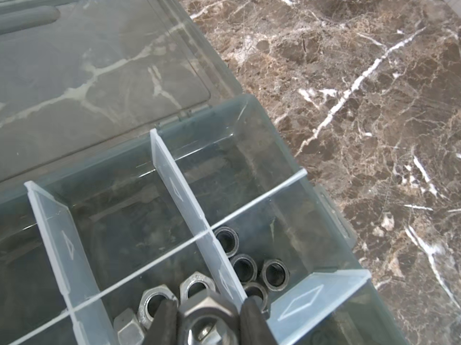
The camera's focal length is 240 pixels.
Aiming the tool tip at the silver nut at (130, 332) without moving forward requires 43 mm left and 47 mm down.
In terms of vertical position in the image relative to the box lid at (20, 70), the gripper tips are further down.
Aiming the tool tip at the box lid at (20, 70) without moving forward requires 158 mm left and 70 mm up.
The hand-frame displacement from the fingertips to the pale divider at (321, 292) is 69 mm right, 37 mm down and 38 mm forward.
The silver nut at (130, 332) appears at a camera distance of 136 mm.
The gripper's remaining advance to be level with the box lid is 157 mm.
